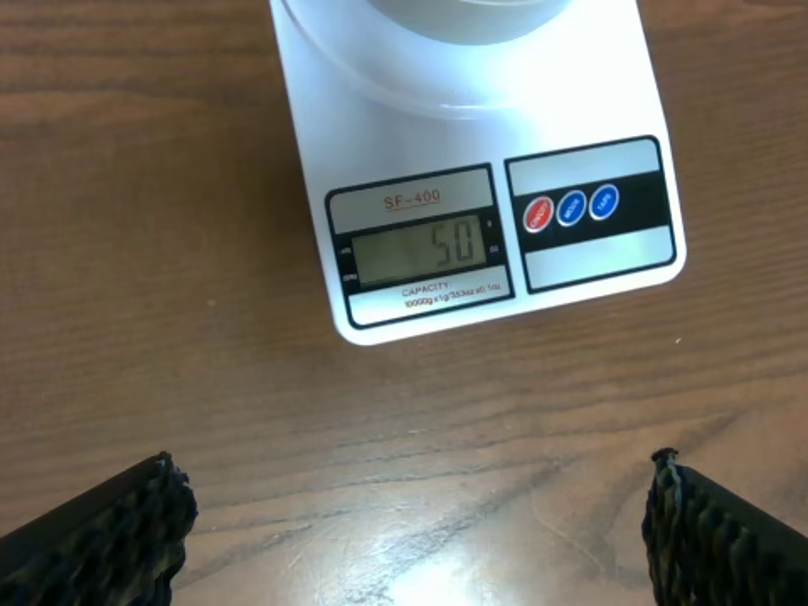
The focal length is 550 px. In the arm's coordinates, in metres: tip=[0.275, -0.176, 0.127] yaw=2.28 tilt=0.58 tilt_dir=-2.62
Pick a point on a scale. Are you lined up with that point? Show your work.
Scale: at (483, 148)
Going straight down, the gripper lands at: (382, 420)
Gap right in the picture ≈ 0.038 m
Gap up in the picture ≈ 0.109 m
Picture right, in the arm's axes = (cos(yaw), sin(yaw)) = (cos(2.28), sin(2.28)) = (-0.651, 0.759)
Picture up, in the arm's axes = (-sin(yaw), cos(yaw)) = (-0.759, -0.651)
Move = gap right * picture right + gap up * picture up = 0.038 * (-0.651, 0.759) + 0.109 * (-0.759, -0.651) = (-0.107, -0.042) m
New position = tip + move = (0.275, -0.176) + (-0.107, -0.042) = (0.168, -0.218) m
Distance to move = sqrt((-0.107)^2 + (-0.042)^2) = 0.115 m
Lined up (within 0.02 m)? 0.115 >= 0.02, so no
